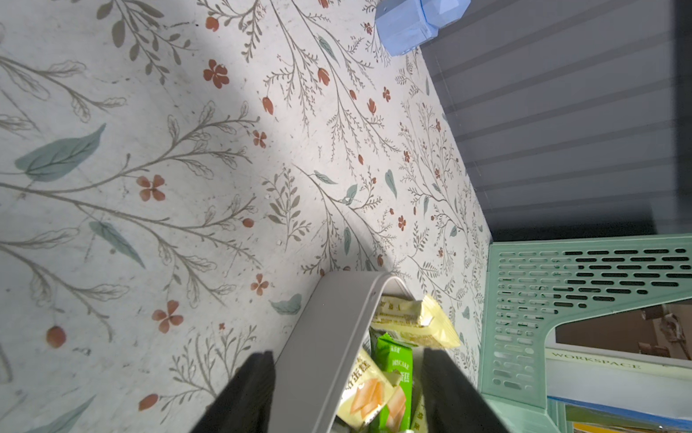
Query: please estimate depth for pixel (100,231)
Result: Close to 14 centimeters.
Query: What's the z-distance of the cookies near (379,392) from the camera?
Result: The depth is 23 centimeters.
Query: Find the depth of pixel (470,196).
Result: About 54 centimeters from the camera.
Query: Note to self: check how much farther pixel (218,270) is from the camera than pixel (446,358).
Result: Close to 9 centimeters.
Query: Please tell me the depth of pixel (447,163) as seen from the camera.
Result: It's roughly 47 centimeters from the lens.
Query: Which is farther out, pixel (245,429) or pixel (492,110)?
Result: Pixel (492,110), it's more distant.
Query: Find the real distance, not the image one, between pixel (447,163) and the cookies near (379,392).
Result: Just about 35 centimeters.
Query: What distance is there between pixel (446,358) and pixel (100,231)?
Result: I get 15 centimeters.
